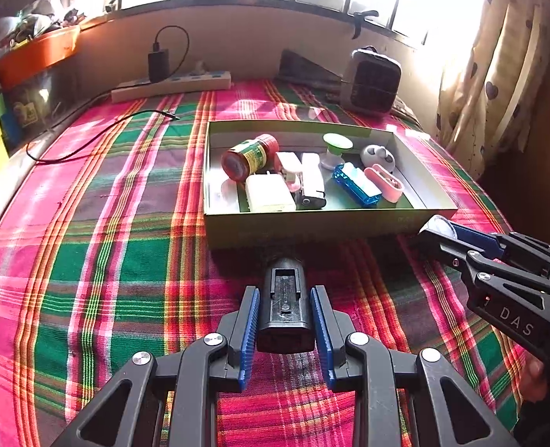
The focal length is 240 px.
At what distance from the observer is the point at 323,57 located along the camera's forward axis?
49.2 centimetres

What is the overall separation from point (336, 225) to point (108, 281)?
0.17m

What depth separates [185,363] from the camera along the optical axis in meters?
0.06

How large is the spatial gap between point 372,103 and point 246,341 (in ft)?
1.56

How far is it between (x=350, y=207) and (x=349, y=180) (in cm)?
2.8

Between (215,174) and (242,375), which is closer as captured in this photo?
(242,375)

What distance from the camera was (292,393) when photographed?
112 mm

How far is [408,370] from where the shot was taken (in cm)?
6.0

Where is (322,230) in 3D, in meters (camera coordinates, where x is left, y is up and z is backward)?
(-0.035, -0.005, -0.175)

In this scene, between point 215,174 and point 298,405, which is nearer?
point 298,405

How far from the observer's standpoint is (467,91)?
40.1cm

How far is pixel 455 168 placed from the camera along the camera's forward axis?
353 mm

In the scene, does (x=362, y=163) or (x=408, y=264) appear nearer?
(x=408, y=264)

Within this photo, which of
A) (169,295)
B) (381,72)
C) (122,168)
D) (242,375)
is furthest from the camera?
(381,72)

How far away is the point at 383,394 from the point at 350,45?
0.68m

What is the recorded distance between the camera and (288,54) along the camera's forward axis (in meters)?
0.47

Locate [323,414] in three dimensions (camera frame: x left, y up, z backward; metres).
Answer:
(-0.026, -0.107, -0.102)

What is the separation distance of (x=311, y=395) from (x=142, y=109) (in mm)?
453

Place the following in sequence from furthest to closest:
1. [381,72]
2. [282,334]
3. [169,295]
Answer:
[381,72]
[169,295]
[282,334]

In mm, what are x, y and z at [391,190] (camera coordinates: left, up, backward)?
(-120, 35, -227)

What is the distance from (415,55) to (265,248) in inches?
28.95

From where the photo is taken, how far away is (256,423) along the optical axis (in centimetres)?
9.6

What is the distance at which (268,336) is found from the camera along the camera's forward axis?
9.8 cm
